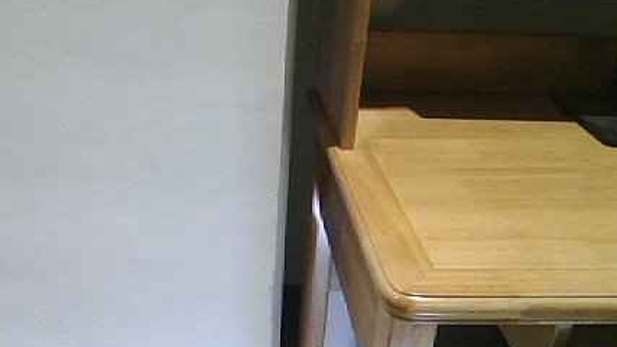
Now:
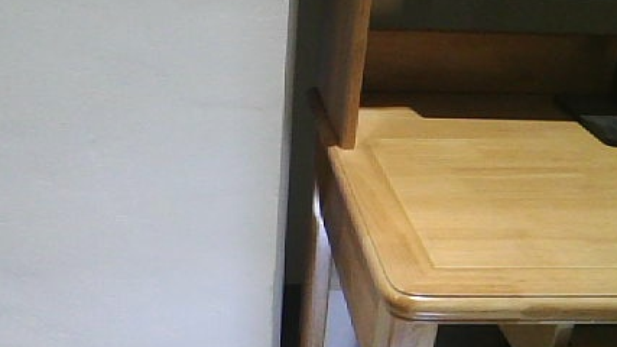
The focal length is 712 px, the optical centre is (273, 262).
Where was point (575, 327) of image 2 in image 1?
[574, 327]
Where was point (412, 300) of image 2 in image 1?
[411, 300]
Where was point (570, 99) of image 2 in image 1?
[569, 99]
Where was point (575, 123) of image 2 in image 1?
[574, 124]
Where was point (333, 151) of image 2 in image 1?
[332, 151]
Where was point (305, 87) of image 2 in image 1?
[305, 88]
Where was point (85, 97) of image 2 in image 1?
[85, 98]
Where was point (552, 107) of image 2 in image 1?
[551, 108]
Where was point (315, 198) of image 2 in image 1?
[315, 199]
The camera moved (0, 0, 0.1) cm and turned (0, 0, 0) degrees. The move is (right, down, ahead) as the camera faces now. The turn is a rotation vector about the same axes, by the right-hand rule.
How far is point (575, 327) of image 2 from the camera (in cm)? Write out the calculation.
Match in image 1: (574, 327)
Lens distortion: small
With the camera's turn undone = (574, 327) rotated by (0, 0, 0) degrees = (574, 327)
Disparity in x = 574 - 575 = -1 px, too small to triangulate
Depth ~ 58.6 cm
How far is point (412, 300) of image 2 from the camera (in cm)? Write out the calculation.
Match in image 1: (411, 300)
Lens distortion: small
With the camera's turn undone = (411, 300) rotated by (0, 0, 0) degrees = (411, 300)
Disparity in x = 411 - 412 = -1 px, too small to triangulate
Depth ~ 53.1 cm
